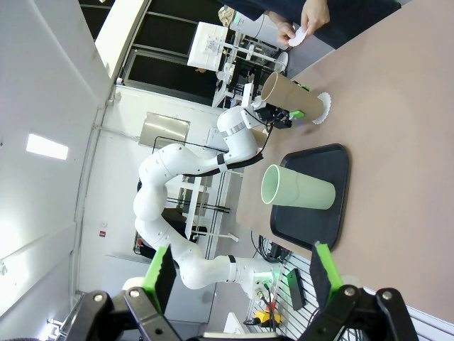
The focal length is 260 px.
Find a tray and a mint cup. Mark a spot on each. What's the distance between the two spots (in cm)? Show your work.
Tray: pixel (303, 226), depth: about 66.4 cm
Mint cup: pixel (286, 187), depth: about 51.0 cm
Offset across the image: about 14.2 cm
Depth offset = 66.4 - 51.0 = 15.4 cm
Distance = sqrt(offset across the image^2 + depth offset^2) = sqrt(14.2^2 + 15.4^2) = 20.9 cm
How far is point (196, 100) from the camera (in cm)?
462.9
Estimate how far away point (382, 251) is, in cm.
39.2
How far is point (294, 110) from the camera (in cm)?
65.8
